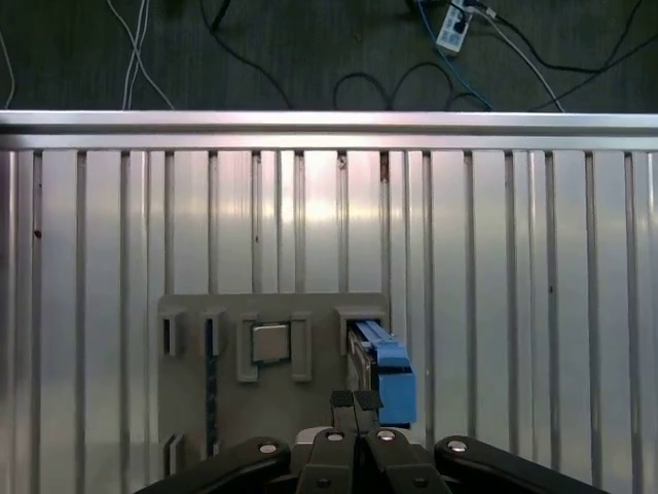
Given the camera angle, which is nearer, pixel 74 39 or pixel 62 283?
pixel 62 283

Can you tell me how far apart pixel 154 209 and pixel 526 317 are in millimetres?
364

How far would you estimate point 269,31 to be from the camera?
1224mm

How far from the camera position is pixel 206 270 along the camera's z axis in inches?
14.74

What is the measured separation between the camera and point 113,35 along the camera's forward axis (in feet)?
3.981

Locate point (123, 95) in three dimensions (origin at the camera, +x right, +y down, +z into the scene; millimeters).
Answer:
(-604, -466, 1205)

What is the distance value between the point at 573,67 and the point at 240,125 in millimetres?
1328

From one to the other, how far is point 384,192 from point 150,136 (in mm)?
224

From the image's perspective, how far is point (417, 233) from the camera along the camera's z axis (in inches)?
15.11

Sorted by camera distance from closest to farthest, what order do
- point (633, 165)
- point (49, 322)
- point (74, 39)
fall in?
1. point (49, 322)
2. point (633, 165)
3. point (74, 39)

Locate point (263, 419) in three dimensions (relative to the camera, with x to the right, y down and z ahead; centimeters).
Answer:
(-5.6, 15.0, 36.3)

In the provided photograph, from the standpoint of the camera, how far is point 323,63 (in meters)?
1.226

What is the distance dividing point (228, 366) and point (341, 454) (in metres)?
0.281

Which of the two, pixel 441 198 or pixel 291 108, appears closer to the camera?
pixel 441 198

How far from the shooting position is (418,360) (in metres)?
0.379

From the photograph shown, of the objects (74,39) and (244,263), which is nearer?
(244,263)

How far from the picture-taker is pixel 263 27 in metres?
1.224

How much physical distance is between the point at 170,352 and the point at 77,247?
0.135 m

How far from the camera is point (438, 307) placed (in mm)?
383

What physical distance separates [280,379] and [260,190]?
0.172 metres

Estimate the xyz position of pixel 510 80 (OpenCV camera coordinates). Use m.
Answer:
(0.572, -0.531, 1.258)

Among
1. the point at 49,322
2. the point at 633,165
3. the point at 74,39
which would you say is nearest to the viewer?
the point at 49,322

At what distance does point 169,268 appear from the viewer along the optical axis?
0.377m
